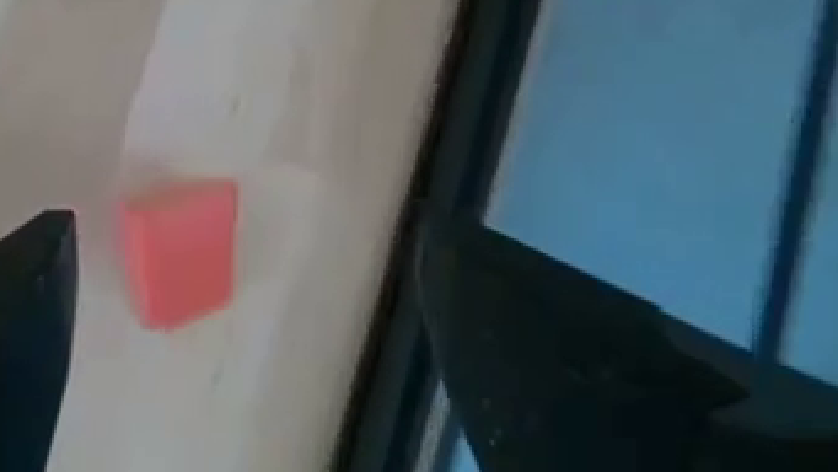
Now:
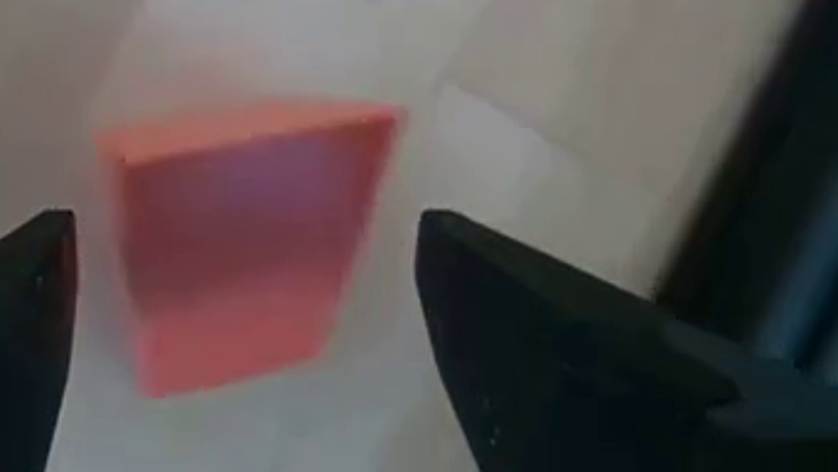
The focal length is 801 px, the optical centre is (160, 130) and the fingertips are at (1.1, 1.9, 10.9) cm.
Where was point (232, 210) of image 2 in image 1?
[175, 237]
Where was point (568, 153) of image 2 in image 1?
[334, 183]
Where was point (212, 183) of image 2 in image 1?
[166, 223]
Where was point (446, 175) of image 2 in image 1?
[274, 207]
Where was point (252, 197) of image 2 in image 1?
[183, 230]
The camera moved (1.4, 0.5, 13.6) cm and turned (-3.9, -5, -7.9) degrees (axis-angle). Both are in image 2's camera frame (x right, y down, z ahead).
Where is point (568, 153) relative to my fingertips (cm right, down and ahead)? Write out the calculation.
Match in image 1: (334, 183)
Lens distortion: small
Without the rotation = (334, 183) rotated by (3.9, 5, 7.9) degrees = (402, 158)
Parallax in x = 402 - 568 = -166 px
Pixels from centre = 402 - 160 = 242 px
Depth = (focal length * move right - pixels from centre * move ahead) / parallax = (801 * 1.4 - 242 * 13.6) / (-166) = (1121.4 - 3291.2) / (-166) = -2169.8 / (-166) = 13.1 cm
Right of the camera = (x - centre x) * depth / focal length = (568 - 160) * 13.1 / 801 = 6.7 cm
Down from the camera = (y - centre y) * depth / focal length = (153 - 130) * 13.1 / 801 = 0.4 cm
From the fingertips = (right, down, depth) - fingertips = (6.7, 0.4, 13.1) - (1.1, 1.9, 10.9) = (5.6, -1.5, 2.2) cm
If I closed now, would that point be between the fingertips? no
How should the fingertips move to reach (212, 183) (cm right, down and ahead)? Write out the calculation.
Match in image 1: (166, 223)
Lens distortion: small, but there's too little parallax to triangulate reliably
Estimated depth ~ 10.8 cm
Right of the camera = (x - centre x) * depth / focal length = (212 - 160) * 10.8 / 801 = 0.7 cm
Down from the camera = (y - centre y) * depth / focal length = (183 - 130) * 10.8 / 801 = 0.7 cm
From the fingertips = (right, down, depth) - fingertips = (0.7, 0.7, 10.8) - (1.1, 1.9, 10.9) = (-0.4, -1.2, -0.1) cm
If I closed now, would that point be between the fingertips? maybe
